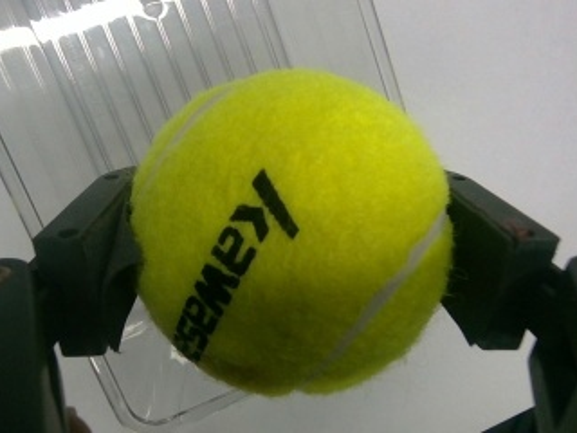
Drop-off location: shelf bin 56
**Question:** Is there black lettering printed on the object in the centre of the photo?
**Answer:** Yes, black lettering is printed on it.

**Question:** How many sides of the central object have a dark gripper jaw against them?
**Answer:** Two sides

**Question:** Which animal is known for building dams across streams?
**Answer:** The beaver

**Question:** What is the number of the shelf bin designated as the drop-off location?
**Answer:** Bin 56

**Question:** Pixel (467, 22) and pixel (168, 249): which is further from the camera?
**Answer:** pixel (467, 22)

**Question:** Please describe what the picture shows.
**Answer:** A bright yellow tennis ball is held by a dark gripper above a clear ribbed plastic tray on a pale surface.

